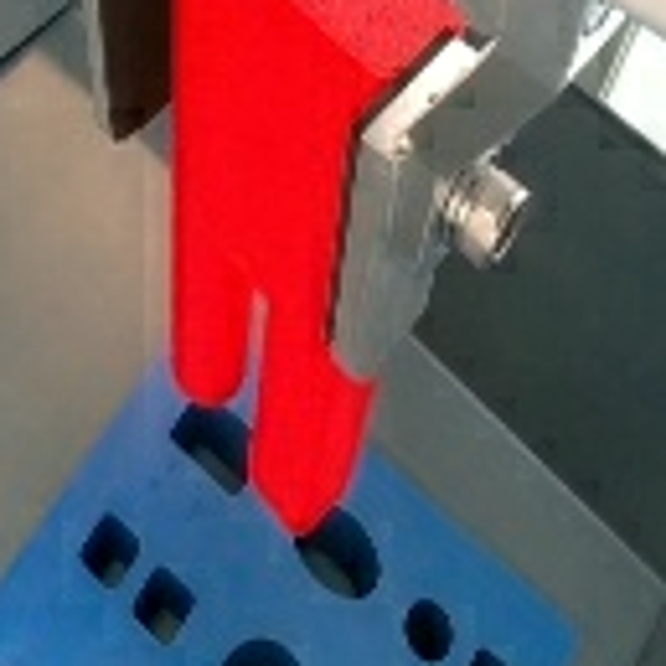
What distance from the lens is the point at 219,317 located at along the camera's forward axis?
7.20 inches

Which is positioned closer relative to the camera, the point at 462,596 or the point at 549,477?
the point at 462,596

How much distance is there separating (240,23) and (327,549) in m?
0.331

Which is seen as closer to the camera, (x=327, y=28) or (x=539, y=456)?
(x=327, y=28)

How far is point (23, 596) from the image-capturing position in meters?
0.355

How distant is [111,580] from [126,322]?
12.6 centimetres

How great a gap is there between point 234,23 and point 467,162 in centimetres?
4.4

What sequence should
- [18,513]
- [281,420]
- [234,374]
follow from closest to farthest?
[281,420] < [234,374] < [18,513]

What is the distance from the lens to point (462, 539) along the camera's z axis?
15.95 inches

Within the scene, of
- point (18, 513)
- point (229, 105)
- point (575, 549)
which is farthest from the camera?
point (575, 549)

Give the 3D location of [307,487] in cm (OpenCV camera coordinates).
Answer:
(-0.6, 2.5, 17.3)

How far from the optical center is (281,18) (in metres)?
0.119

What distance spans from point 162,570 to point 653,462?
26.0 cm

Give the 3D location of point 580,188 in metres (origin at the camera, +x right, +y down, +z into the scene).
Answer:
(0.119, -0.053, 0.416)

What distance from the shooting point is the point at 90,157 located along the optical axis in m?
0.524

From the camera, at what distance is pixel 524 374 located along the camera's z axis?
47.5 centimetres

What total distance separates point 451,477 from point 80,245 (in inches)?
9.85

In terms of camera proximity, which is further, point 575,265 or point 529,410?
point 529,410

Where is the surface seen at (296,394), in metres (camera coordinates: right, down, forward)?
(-0.007, 0.009, 0.161)

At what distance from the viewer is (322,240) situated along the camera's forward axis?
0.133m

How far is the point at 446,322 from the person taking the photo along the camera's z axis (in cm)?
49.3

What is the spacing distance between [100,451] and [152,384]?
38mm

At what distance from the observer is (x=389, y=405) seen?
19.14 inches
